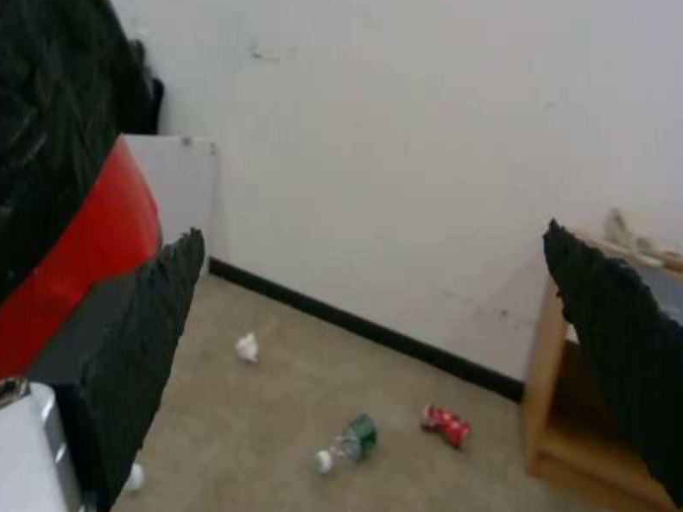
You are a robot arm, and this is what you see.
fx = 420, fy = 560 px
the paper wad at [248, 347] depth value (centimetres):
119
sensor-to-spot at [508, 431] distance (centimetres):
119
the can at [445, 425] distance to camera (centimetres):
109
